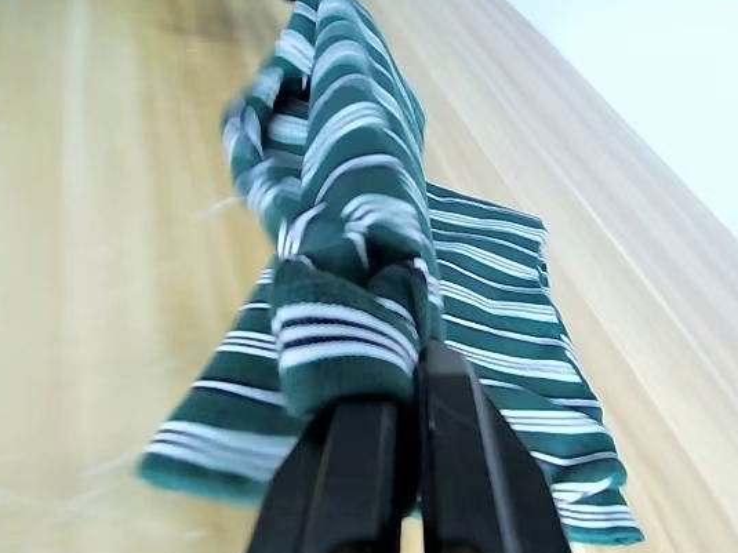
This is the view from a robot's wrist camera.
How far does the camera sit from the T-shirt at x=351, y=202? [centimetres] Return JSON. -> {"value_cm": 11.9}
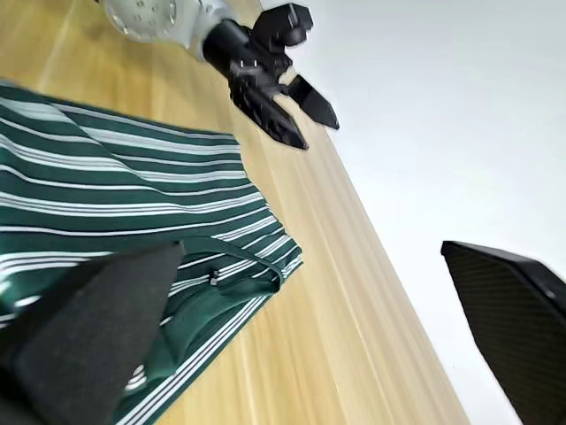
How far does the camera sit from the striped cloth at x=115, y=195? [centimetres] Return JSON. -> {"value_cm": 21.3}
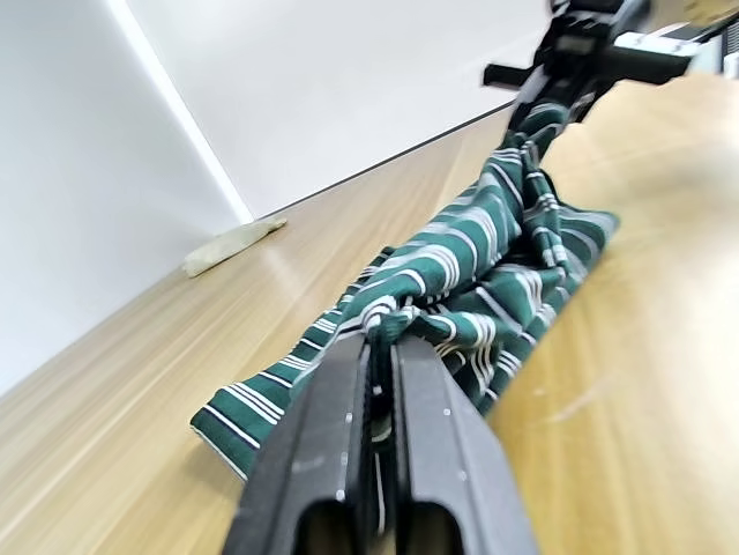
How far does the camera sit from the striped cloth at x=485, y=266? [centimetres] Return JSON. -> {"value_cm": 14.3}
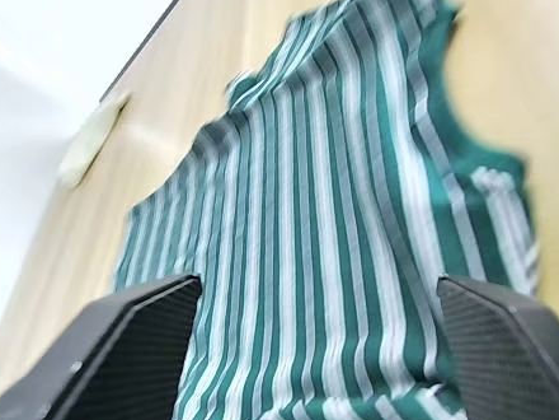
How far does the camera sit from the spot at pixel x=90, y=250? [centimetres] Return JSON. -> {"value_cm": 57.1}
